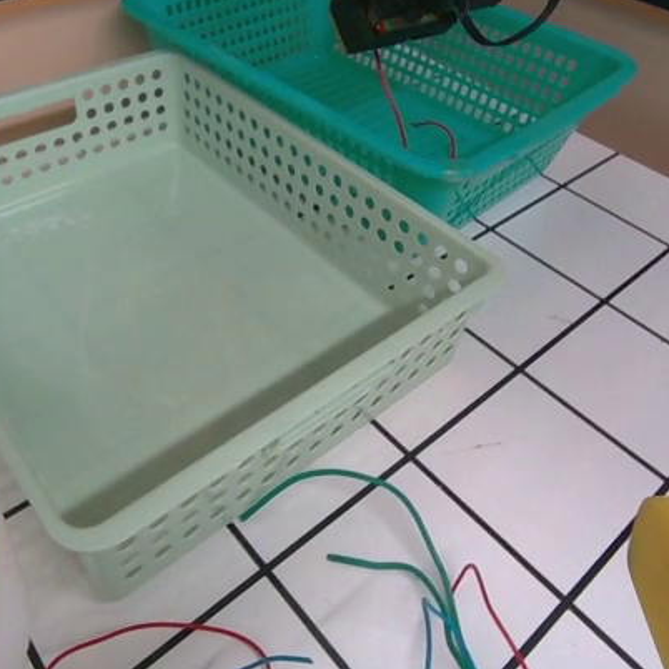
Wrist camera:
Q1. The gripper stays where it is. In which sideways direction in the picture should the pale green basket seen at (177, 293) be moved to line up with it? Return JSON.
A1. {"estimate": "right"}

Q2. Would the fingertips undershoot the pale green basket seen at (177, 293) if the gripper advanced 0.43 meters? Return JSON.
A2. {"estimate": false}

